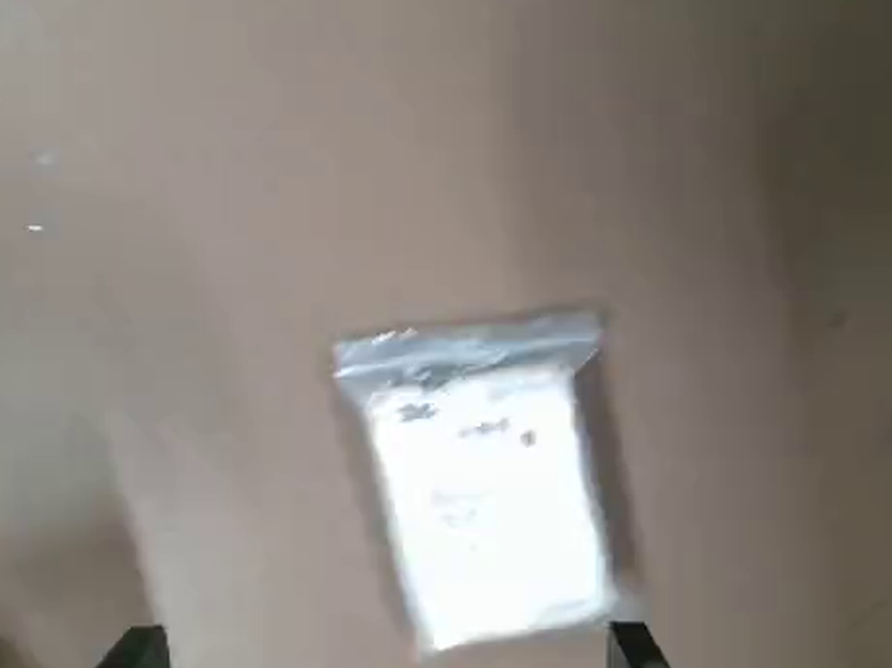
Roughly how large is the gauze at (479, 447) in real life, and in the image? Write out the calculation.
True span ≈ 12.1 cm
Opposite edges: (466, 325), (500, 639)
Apparent span = √((500 − 466)² + (639 − 325)²) = 316 px
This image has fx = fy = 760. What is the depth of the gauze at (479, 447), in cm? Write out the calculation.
Depth = focal length × true span ÷ apparent span = 760 × 12.1 ÷ 316 = 29.1 cm
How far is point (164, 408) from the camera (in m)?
0.287
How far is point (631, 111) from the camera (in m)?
0.268
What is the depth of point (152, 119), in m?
0.272
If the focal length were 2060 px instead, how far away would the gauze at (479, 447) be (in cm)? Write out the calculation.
Depth = focal length × true span ÷ apparent span = 2060 × 12.1 ÷ 316 = 78.9 cm
